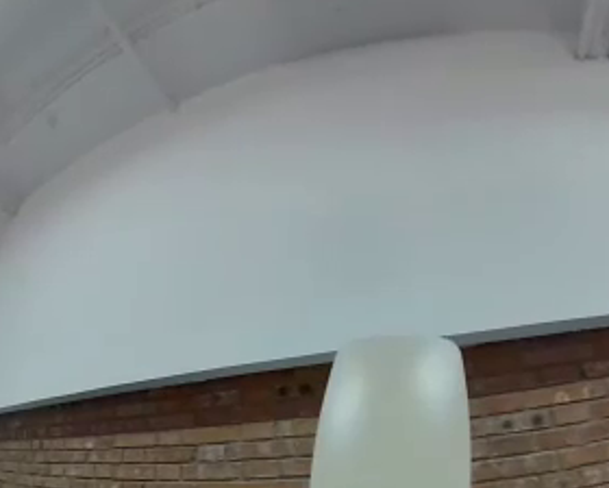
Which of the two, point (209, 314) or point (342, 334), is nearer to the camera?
point (342, 334)

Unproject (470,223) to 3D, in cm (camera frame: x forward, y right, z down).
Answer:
(92.0, 47.9, -8.4)

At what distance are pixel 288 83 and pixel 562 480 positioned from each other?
209.0 centimetres

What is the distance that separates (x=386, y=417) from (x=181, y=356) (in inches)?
41.25

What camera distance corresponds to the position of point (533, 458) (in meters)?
0.569

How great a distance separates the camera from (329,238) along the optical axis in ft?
3.485

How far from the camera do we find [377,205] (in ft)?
3.542

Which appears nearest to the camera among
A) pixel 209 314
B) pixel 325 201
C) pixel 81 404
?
pixel 209 314

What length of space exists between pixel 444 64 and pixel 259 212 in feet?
3.809

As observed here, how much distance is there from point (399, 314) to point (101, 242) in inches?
59.43

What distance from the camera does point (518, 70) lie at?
4.544ft

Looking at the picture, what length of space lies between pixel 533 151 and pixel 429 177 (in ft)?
1.303

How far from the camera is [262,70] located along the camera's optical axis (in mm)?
2105

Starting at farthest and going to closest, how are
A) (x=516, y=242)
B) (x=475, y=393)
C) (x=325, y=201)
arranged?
1. (x=325, y=201)
2. (x=516, y=242)
3. (x=475, y=393)

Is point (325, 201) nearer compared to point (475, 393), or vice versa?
point (475, 393)

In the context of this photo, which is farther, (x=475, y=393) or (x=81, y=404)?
(x=81, y=404)

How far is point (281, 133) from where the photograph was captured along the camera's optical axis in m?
1.545

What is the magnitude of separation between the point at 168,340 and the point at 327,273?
57.6 cm

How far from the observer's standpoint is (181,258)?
1286 millimetres

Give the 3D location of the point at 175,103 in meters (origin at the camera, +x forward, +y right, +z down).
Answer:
(2.272, -0.852, -0.943)

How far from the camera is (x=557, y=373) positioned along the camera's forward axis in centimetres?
67.7

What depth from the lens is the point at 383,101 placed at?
1.462 meters

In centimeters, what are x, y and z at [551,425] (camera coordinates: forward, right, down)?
(60.2, 63.7, 43.4)
